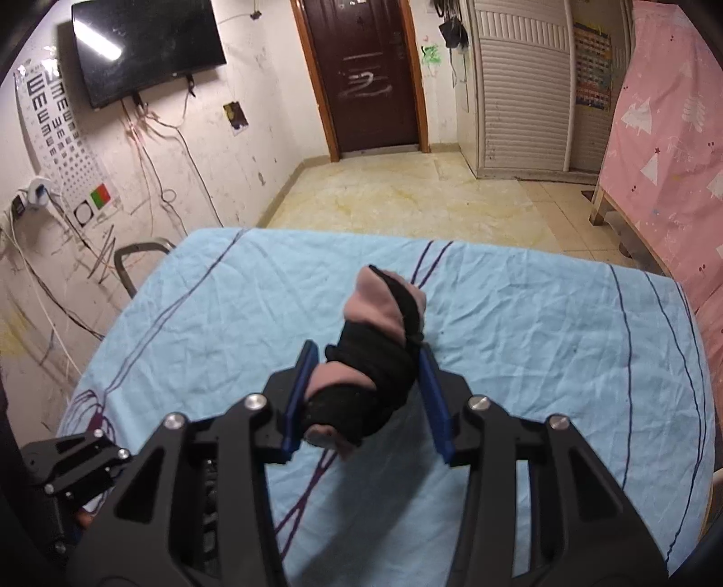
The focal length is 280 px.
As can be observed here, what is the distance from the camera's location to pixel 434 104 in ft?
6.276

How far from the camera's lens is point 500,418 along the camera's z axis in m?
0.068

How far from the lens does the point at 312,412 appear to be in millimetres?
84

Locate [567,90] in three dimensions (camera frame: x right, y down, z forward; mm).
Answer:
(1342, -1294, 1127)

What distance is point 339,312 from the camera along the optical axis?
189mm

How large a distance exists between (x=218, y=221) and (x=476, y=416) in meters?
1.507

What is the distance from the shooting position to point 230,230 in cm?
29.7

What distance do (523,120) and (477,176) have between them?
554 millimetres

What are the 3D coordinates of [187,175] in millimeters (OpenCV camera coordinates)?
(-833, -510, 1032)

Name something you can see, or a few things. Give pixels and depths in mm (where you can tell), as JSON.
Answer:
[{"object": "pink curtained bed", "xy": [669, 149]}, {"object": "dark door", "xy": [366, 77], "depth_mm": 1858}, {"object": "TV", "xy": [145, 45]}]

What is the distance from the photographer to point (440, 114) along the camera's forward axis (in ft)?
6.474

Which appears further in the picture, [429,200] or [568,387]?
[429,200]

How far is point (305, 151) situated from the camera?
2.339 m

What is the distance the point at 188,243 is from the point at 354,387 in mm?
318

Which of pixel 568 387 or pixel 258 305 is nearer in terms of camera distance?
pixel 568 387

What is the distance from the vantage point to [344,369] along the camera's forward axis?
100 millimetres

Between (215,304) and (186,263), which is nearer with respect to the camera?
(215,304)

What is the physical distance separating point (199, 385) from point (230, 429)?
131 millimetres
